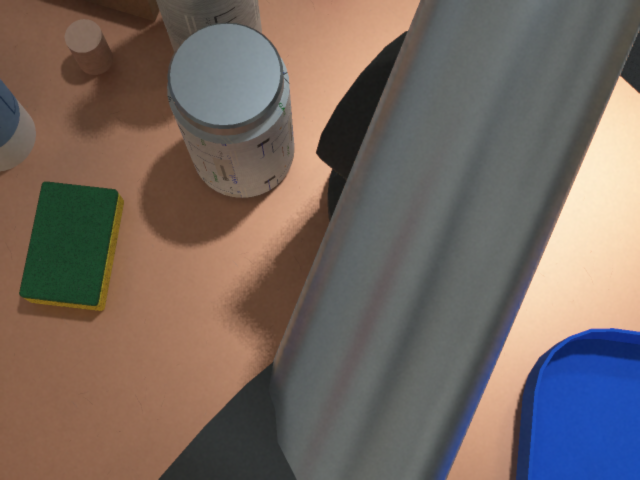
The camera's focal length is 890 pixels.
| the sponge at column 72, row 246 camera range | 66.8 cm. |
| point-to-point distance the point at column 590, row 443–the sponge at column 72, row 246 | 41.1 cm. |
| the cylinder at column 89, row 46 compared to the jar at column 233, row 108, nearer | The jar. |
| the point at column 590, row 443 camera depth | 65.4 cm. |
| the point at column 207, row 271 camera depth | 69.0 cm. |
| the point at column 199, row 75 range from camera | 57.7 cm. |
